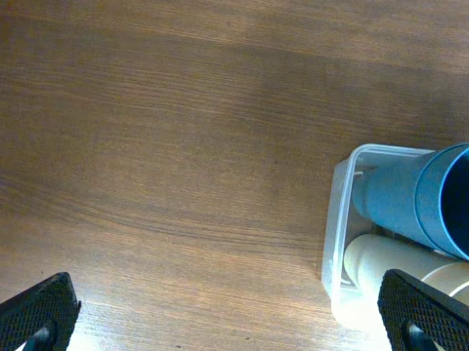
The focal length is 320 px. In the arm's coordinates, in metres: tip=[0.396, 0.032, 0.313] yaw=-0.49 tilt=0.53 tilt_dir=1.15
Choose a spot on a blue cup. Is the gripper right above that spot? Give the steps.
Blue cup: pixel (455, 198)
Where the gripper would land: (240, 220)
Error right in the image ≈ 0.197 m
Error up in the image ≈ 0.030 m
Image right, in the arm's axes = (cos(yaw), sin(yaw)) = (cos(-0.49), sin(-0.49)) = (0.882, -0.471)
Image up, in the arm's axes = (-sin(yaw), cos(yaw)) = (0.471, 0.882)
Move = error right · image right + error up · image up = 0.197 · (0.882, -0.471) + 0.030 · (0.471, 0.882) = (0.188, -0.066) m
Goal = tip + move = (0.396, 0.032) + (0.188, -0.066) = (0.584, -0.034) m
Distance to move = √(0.188² + (-0.066)²) = 0.199 m
Lined up (within 0.02 m)? 0.199 ≥ 0.02, so no
